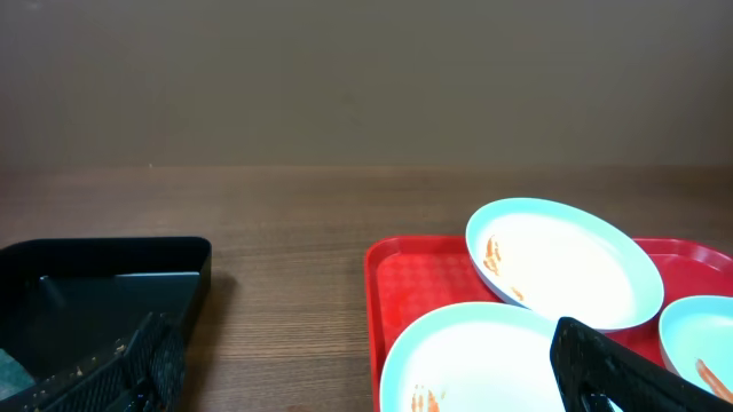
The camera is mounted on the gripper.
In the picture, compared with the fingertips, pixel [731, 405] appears lower.
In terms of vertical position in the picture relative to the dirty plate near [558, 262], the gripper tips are further down.
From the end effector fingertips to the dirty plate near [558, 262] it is 0.37 meters.
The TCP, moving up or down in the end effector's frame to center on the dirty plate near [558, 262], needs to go 0.16 meters down.
